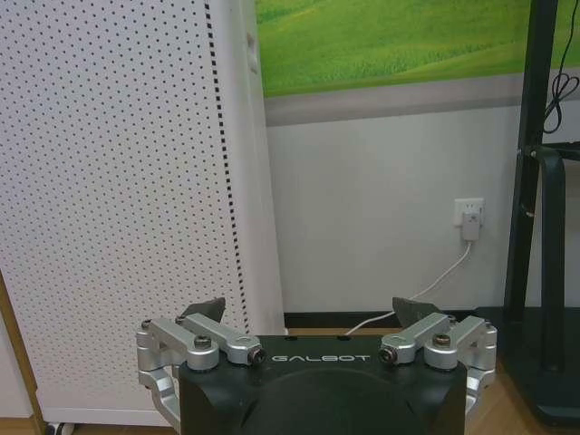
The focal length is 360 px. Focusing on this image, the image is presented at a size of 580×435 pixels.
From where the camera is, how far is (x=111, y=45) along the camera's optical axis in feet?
1.921

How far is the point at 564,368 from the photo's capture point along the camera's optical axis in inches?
32.77

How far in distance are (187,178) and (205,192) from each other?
0.041 m

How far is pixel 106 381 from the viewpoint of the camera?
0.788 meters

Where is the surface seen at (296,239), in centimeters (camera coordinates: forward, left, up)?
(116.6, -1.6, -5.6)

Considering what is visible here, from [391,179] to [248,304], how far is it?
2.003 feet

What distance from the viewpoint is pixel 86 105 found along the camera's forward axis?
618mm

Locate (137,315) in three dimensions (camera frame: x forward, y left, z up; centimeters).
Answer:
(72.6, 31.6, -19.1)

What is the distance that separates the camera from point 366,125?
3.415 feet

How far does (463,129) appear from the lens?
1013mm

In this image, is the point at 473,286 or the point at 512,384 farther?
the point at 473,286

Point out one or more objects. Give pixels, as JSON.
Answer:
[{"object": "white cable", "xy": [469, 220]}]

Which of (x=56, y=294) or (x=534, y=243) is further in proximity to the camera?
(x=534, y=243)

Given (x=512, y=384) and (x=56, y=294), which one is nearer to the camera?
(x=56, y=294)

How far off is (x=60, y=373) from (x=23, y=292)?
20.6cm

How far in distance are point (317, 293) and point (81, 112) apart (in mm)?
863

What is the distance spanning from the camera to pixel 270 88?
1.041m

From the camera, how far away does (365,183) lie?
3.571 feet
